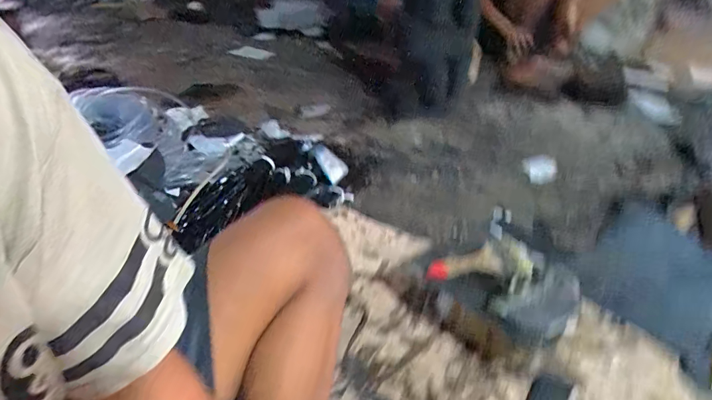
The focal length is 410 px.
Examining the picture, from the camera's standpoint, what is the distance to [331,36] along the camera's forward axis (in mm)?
1770

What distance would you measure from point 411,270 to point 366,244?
126 mm

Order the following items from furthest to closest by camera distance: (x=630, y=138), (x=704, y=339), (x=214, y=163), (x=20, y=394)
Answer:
1. (x=630, y=138)
2. (x=214, y=163)
3. (x=704, y=339)
4. (x=20, y=394)

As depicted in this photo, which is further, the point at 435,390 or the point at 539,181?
the point at 539,181

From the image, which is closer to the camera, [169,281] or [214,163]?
[169,281]

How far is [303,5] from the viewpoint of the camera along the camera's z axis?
6.175ft

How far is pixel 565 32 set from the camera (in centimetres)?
162.6

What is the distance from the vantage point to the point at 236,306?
0.434m

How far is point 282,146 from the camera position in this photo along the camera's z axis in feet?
3.740

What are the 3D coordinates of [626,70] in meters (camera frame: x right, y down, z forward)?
(1.089, -0.521, 1.631)

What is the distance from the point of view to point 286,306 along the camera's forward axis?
1.384 feet

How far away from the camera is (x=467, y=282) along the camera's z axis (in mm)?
686

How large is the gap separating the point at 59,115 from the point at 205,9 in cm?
250.7

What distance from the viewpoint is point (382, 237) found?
2.909ft

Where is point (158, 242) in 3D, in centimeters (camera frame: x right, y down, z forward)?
(-14.3, 3.1, 29.3)

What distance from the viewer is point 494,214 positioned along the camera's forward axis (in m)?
1.015

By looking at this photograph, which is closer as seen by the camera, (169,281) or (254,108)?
(169,281)

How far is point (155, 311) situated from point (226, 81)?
5.158 ft

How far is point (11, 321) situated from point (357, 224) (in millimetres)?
723

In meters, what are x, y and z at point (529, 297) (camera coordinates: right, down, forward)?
(0.257, 0.144, 0.602)

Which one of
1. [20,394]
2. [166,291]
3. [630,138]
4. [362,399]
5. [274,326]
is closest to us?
[20,394]

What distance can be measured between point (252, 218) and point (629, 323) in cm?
68.2

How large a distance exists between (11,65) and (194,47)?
2092mm
